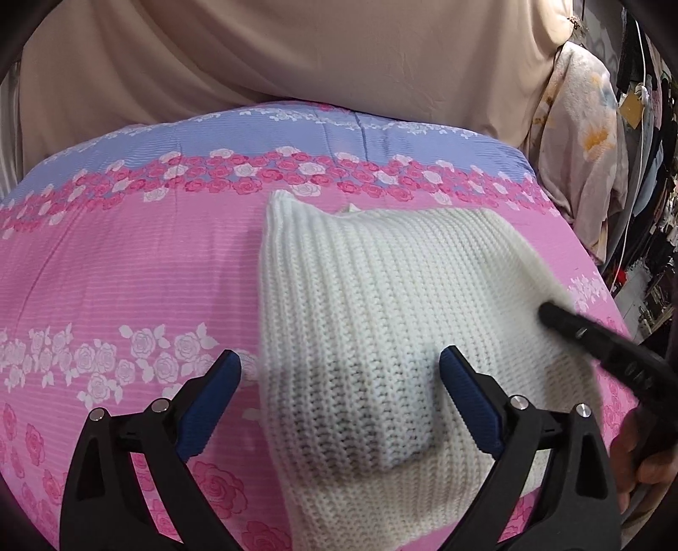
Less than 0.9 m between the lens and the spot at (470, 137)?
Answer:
Yes
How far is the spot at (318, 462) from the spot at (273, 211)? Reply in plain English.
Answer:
It comes to 0.158 m.
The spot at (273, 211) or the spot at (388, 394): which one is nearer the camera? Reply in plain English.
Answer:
Should be the spot at (388, 394).
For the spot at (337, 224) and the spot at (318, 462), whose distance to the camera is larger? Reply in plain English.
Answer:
The spot at (337, 224) is further.
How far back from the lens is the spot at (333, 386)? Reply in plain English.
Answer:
Looks like 0.104 m.
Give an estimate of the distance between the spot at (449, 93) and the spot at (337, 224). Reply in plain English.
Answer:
About 0.591 m apart.
